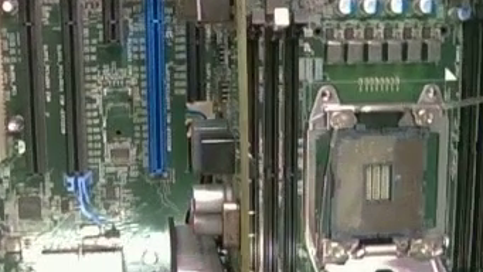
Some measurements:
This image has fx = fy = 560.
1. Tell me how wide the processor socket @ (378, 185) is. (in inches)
3.0 inches
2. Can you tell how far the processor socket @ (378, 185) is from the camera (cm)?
29.4 centimeters
